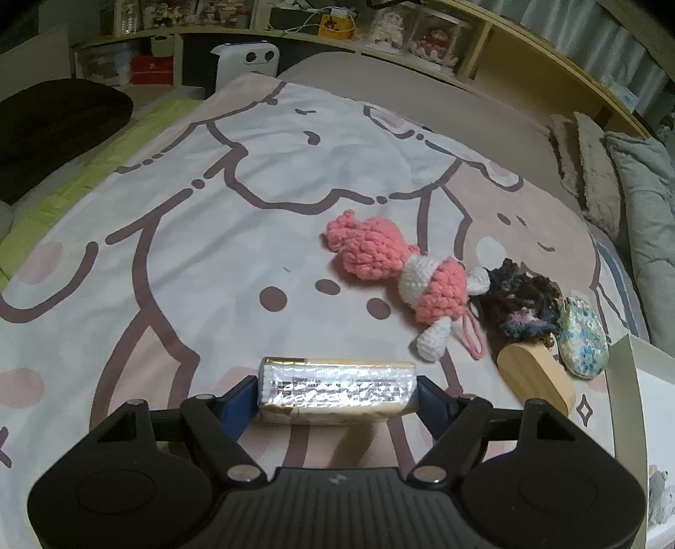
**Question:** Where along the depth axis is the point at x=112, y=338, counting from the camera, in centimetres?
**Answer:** 15.9 cm

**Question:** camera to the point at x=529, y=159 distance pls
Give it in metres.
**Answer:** 0.604 m

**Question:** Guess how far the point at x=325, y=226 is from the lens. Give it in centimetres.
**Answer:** 27.5 cm

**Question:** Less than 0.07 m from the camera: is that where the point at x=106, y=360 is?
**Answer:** No

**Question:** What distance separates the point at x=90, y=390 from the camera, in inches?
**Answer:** 5.5 in

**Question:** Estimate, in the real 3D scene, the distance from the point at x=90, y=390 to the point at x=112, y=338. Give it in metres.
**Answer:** 0.037 m

